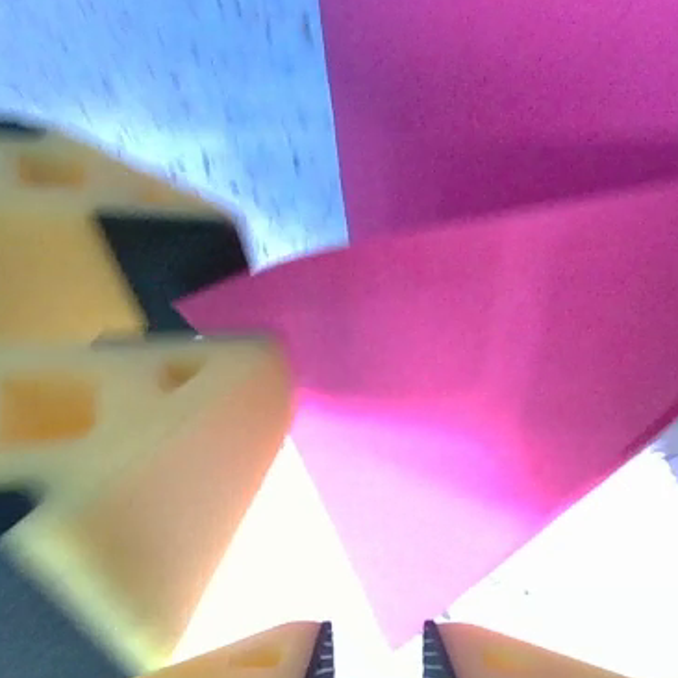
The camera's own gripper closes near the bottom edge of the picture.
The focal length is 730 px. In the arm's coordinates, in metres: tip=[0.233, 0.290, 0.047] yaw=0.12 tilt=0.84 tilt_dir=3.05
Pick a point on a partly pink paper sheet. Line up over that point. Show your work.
Partly pink paper sheet: pixel (519, 388)
Going straight down, the gripper lands at: (562, 543)
Gap right in the image: about -0.005 m
Gap up in the image: about 0.027 m
Image right, in the arm's axes = (cos(yaw), sin(yaw)) = (cos(0.12), sin(0.12)) = (0.993, 0.120)
Image up, in the arm's axes = (-sin(yaw), cos(yaw)) = (-0.120, 0.993)
Move = gap right * image right + gap up * image up = -0.005 * (0.993, 0.120) + 0.027 * (-0.120, 0.993) = (-0.008, 0.026) m
Target = tip + move = (0.233, 0.290) + (-0.008, 0.026) = (0.225, 0.316) m
Length of the move = sqrt((-0.008)^2 + 0.026^2) = 0.027 m
Lined up before the move (within 0.02 m)? 0.027 >= 0.02, so no
